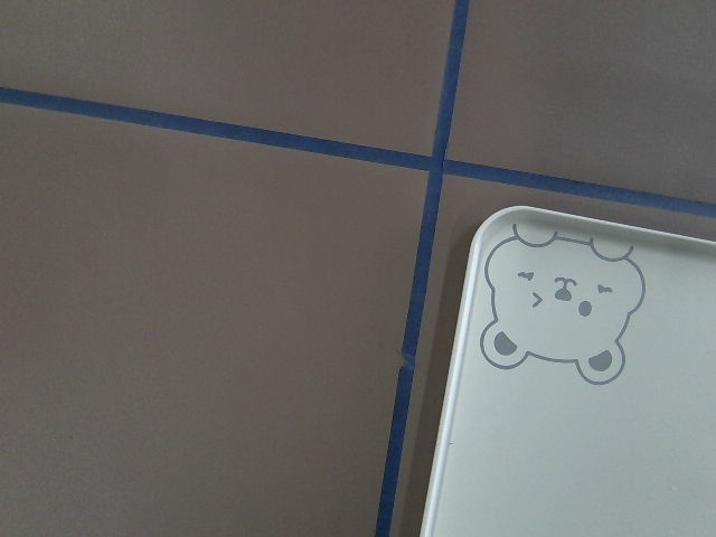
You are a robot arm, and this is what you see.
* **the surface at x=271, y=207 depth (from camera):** 13.8 inches
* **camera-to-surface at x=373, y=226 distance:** 14.0 inches
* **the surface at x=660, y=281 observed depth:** 14.2 inches
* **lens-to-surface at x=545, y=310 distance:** 14.1 inches
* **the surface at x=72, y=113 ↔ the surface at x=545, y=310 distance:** 13.6 inches
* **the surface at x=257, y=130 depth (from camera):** 13.8 inches
